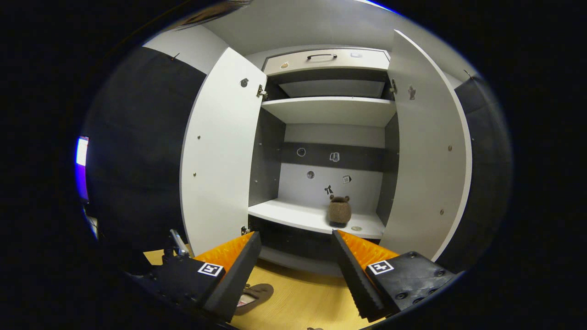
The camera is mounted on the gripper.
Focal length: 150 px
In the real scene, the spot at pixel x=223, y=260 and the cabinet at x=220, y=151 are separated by 34.8 centimeters, point to point.
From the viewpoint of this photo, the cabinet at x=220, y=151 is 36.3 centimeters away.
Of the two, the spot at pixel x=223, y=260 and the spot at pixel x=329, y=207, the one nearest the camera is the spot at pixel x=223, y=260.
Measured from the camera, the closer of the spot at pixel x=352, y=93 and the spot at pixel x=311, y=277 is the spot at pixel x=311, y=277.
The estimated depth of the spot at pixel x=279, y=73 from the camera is 48.0 centimeters.
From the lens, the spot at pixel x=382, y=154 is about 57.4 centimeters away.
